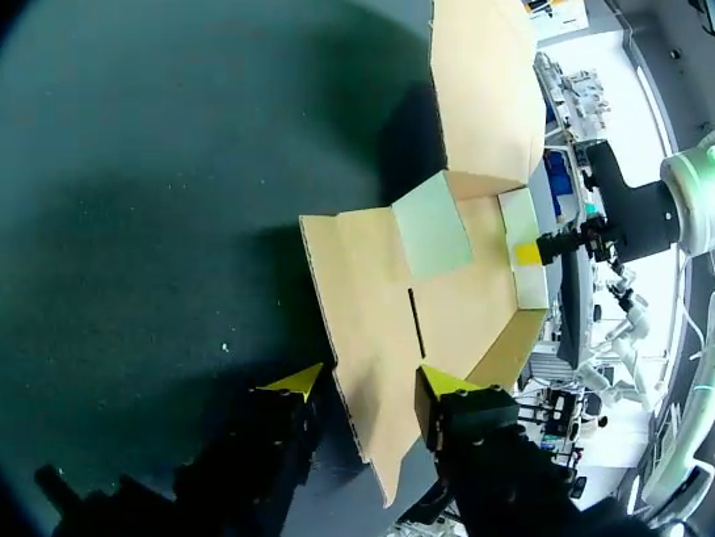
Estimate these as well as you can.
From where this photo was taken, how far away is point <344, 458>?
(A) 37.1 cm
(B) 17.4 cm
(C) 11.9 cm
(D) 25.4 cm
(C)
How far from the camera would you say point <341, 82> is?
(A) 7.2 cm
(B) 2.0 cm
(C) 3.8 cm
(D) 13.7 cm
(D)
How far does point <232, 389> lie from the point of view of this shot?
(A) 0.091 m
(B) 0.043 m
(A)
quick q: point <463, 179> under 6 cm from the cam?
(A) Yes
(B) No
(B)
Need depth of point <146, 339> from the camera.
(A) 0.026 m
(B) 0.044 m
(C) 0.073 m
(C)
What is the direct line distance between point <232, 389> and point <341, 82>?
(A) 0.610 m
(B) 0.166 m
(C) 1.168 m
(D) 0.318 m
(B)
